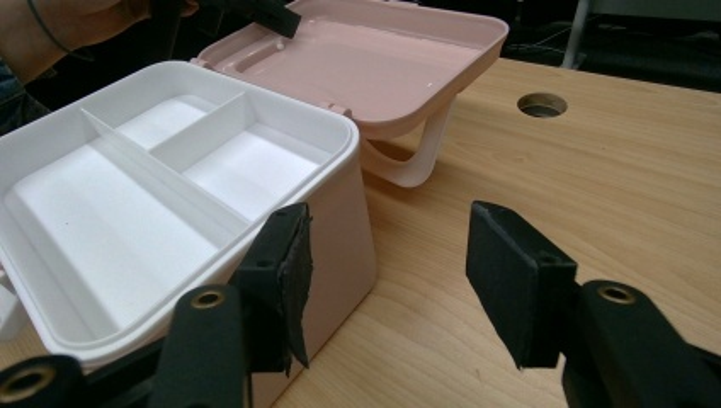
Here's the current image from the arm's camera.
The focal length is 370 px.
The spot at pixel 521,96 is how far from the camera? 41.6 centimetres.
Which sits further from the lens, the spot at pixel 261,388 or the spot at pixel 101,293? The spot at pixel 261,388.
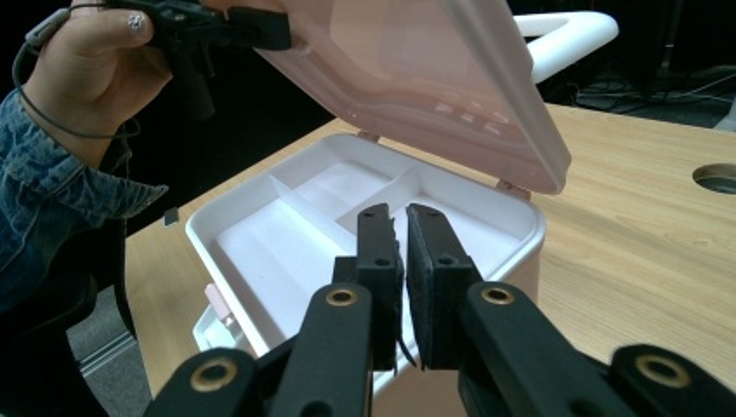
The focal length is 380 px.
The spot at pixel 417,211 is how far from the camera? 9.7 centimetres.
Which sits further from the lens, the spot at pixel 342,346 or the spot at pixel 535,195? The spot at pixel 535,195.
